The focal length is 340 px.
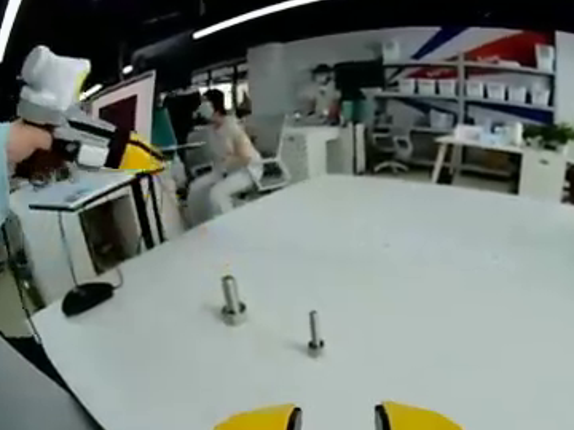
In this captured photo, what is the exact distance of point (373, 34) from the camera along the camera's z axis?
524.0cm

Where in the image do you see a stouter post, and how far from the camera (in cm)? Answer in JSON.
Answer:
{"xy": [233, 297], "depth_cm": 44.9}

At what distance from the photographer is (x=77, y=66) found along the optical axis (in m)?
0.276

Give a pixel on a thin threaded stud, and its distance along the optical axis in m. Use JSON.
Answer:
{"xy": [313, 333], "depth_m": 0.376}

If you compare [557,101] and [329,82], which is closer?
[557,101]

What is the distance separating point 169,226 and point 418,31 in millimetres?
5067

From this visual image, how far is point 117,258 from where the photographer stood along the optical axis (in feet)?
7.765

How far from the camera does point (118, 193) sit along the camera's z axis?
6.903 ft

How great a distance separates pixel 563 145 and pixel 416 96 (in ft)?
9.685

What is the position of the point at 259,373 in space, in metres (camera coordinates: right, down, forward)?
(-0.035, 0.180, 0.354)

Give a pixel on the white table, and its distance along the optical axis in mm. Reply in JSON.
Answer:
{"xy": [526, 338], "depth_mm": 338}

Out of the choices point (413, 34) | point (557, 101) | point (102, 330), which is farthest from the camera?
point (413, 34)

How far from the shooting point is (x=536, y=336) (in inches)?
13.19

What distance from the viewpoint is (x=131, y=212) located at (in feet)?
7.126

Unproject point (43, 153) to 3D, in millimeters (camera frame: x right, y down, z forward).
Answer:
(-263, -74, 290)

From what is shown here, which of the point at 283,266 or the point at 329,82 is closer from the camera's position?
the point at 283,266

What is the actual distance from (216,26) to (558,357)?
20.600 feet

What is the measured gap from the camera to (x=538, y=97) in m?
3.757

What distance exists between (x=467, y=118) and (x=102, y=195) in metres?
5.214

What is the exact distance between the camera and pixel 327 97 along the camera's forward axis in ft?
16.164
